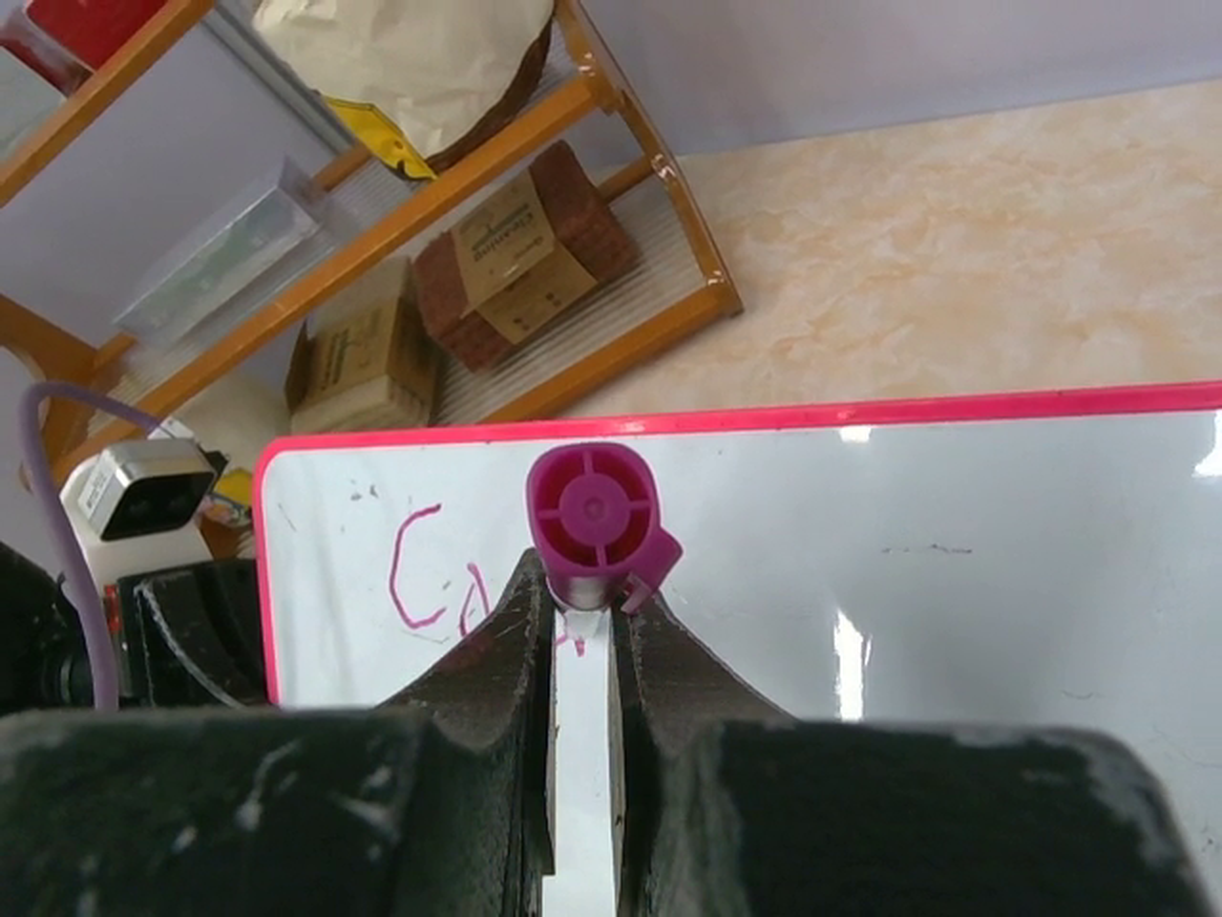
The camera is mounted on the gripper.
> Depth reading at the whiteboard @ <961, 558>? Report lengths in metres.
0.167 m.
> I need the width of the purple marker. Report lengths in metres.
0.016 m.
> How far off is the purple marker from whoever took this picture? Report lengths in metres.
0.094 m.
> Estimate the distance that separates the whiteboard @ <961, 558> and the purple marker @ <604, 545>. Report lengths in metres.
0.108 m.
